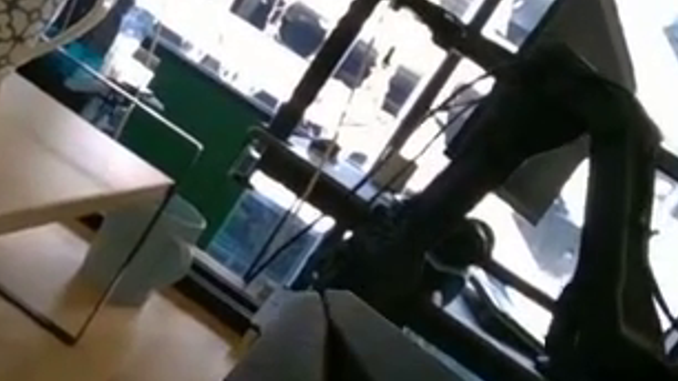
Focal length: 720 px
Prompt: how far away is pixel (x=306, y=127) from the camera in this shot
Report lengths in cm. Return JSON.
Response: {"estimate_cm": 144.1}

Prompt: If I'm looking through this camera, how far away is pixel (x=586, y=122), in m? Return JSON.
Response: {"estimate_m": 0.645}

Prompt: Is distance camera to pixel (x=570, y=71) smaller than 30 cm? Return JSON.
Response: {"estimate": false}

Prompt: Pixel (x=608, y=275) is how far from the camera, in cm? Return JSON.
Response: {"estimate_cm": 54.3}

